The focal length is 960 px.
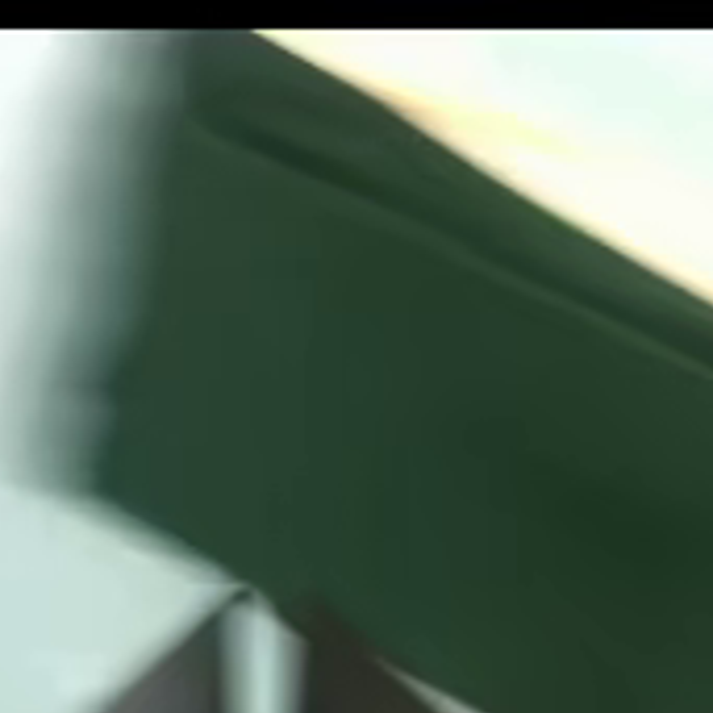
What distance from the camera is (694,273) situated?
43.0 centimetres

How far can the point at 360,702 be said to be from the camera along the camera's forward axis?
13.6cm

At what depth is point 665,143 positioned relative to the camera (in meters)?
0.433

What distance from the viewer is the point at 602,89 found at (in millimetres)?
436
